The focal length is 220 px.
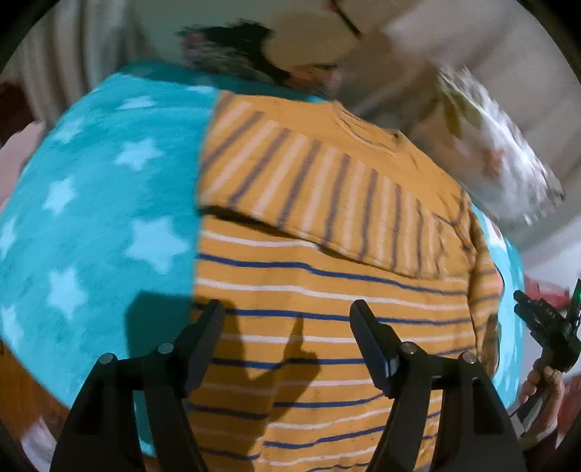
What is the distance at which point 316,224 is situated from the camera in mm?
195

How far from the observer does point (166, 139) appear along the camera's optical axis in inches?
8.16

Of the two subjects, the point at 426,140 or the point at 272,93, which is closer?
the point at 272,93

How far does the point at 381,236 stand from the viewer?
0.218 metres

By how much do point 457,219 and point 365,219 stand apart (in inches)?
8.75

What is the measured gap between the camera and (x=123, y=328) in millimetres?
135

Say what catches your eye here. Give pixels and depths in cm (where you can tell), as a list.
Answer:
- orange shirt (326,290): 19.4 cm
- turquoise blanket (90,218)

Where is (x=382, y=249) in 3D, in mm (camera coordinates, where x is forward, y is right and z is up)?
(213, 96, -7)

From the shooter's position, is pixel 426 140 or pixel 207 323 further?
pixel 426 140

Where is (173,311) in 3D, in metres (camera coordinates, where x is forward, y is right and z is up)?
(0.155, -0.091, -0.055)

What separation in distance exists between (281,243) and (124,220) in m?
0.150

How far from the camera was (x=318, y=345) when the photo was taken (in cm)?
17.3

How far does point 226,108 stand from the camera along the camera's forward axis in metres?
0.213

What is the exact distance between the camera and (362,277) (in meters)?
0.206

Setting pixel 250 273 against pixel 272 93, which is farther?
pixel 272 93

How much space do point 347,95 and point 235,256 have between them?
36.3 cm

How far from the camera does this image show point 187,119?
22.5 cm

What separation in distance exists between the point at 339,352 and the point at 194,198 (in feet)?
0.629
